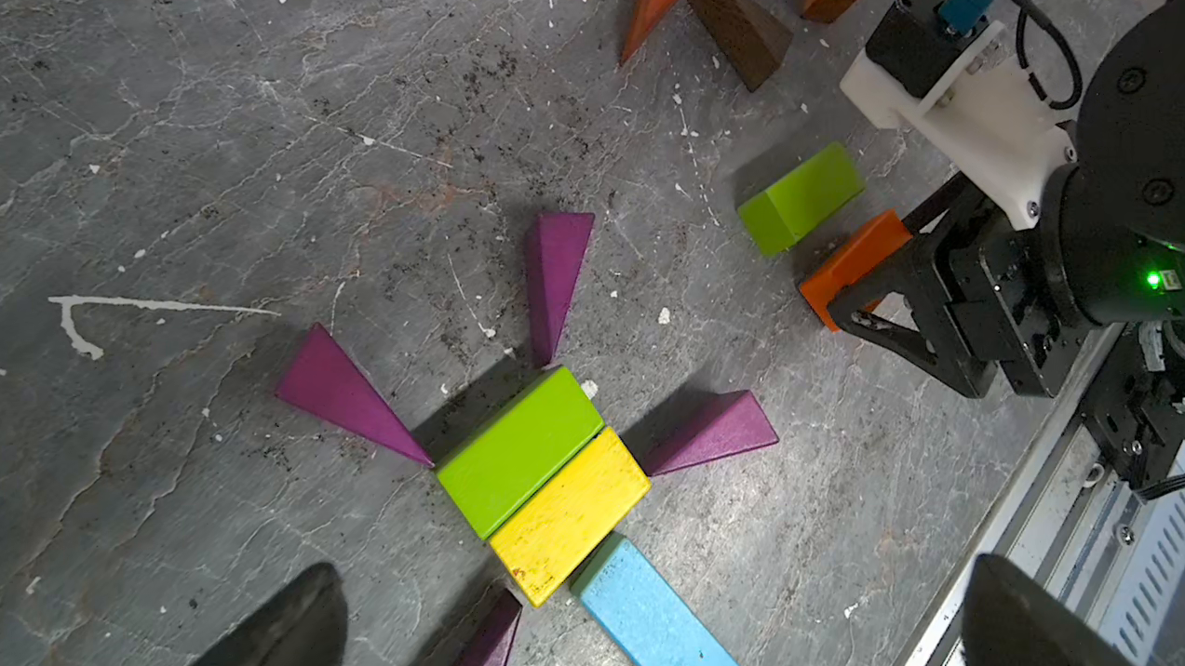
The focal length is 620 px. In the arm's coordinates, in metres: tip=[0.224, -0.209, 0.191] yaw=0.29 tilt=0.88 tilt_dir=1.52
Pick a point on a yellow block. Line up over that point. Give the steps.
Yellow block: pixel (555, 532)
Spot straight below the gripper: (501, 536)
Gap right in the picture ≈ 0.020 m
Gap up in the picture ≈ 0.000 m
Picture right, in the arm's axes = (cos(yaw), sin(yaw)) = (cos(0.29), sin(0.29)) = (0.958, 0.286)
Picture up, in the arm's axes = (-sin(yaw), cos(yaw)) = (-0.286, 0.958)
Move = gap right · picture right + gap up · picture up = 0.020 · (0.958, 0.286) + 0.000 · (-0.286, 0.958) = (0.019, 0.006) m
Target = tip + move = (0.224, -0.209) + (0.019, 0.006) = (0.243, -0.203) m
Length of the move = √(0.019² + 0.006²) = 0.01992 m
Lined up before moving (within 0.02 m)? 0.01992 < 0.02, so yes
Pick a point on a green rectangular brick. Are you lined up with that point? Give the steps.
Green rectangular brick: pixel (504, 462)
Spot straight below the gripper: (501, 536)
Gap right in the picture ≈ 0.000 m
Gap up in the picture ≈ 0.023 m
Picture right, in the arm's axes = (cos(yaw), sin(yaw)) = (cos(0.29), sin(0.29)) = (0.958, 0.286)
Picture up, in the arm's axes = (-sin(yaw), cos(yaw)) = (-0.286, 0.958)
Move = gap right · picture right + gap up · picture up = 0.000 · (0.958, 0.286) + 0.023 · (-0.286, 0.958) = (-0.007, 0.022) m
Target = tip + move = (0.224, -0.209) + (-0.007, 0.022) = (0.217, -0.187) m
Length of the move = √((-0.007)² + 0.022²) = 0.023 m
Lined up (within 0.02 m)? 0.023 ≥ 0.02, so no
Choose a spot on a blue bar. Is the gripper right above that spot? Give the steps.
Blue bar: pixel (623, 590)
Spot straight below the gripper: (501, 536)
Gap right in the picture ≈ 0.053 m
Gap up in the picture ≈ -0.021 m
Picture right, in the arm's axes = (cos(yaw), sin(yaw)) = (cos(0.29), sin(0.29)) = (0.958, 0.286)
Picture up, in the arm's axes = (-sin(yaw), cos(yaw)) = (-0.286, 0.958)
Move = gap right · picture right + gap up · picture up = 0.053 · (0.958, 0.286) + (-0.021) · (-0.286, 0.958) = (0.057, -0.005) m
Target = tip + move = (0.224, -0.209) + (0.057, -0.005) = (0.281, -0.214) m
Length of the move = √(0.057² + (-0.005)²) = 0.057 m
Lined up (within 0.02 m)? 0.057 ≥ 0.02, so no
